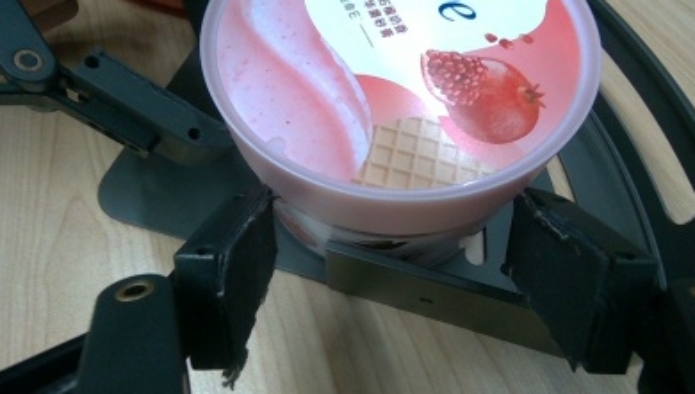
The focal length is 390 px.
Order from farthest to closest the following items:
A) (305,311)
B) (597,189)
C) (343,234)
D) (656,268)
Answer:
(597,189) → (305,311) → (343,234) → (656,268)

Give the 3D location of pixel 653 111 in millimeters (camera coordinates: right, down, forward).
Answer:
(119, -33, 148)

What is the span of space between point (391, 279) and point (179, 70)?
0.485 feet

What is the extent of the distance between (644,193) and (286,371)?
0.512 ft

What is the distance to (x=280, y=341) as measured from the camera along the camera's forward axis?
5.23 inches

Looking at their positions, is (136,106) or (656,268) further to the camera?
(136,106)

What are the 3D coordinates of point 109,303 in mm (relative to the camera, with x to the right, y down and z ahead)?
(-36, 16, 60)

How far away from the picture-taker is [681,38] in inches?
8.20

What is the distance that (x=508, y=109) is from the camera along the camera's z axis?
73 millimetres

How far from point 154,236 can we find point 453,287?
0.113 metres

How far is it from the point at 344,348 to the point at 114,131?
9.6 centimetres

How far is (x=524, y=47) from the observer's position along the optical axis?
0.078 m

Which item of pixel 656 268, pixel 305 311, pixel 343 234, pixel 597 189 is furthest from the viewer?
pixel 597 189

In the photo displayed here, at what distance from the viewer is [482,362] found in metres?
0.131

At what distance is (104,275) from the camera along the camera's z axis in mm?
142

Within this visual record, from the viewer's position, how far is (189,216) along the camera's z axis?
0.499 ft

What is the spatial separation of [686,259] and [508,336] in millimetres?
68

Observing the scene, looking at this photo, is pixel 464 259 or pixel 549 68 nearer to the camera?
pixel 549 68

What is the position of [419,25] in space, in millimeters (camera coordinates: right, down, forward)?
(15, -36, 81)

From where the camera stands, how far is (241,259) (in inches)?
2.75

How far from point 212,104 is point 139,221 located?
0.203ft

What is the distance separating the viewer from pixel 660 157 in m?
0.171
